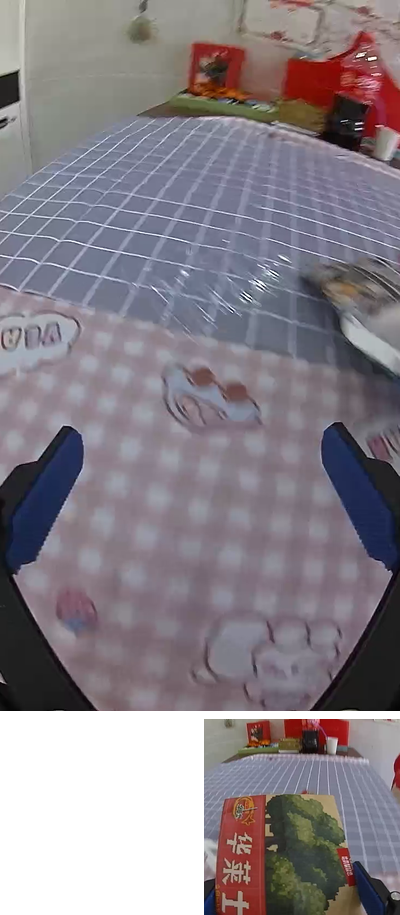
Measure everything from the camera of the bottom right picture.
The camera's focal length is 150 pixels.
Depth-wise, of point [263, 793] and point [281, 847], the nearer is point [281, 847].
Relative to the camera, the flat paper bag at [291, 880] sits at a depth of 8.8 cm.
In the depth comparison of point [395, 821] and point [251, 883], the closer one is point [251, 883].
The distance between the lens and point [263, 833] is 10.2 cm.
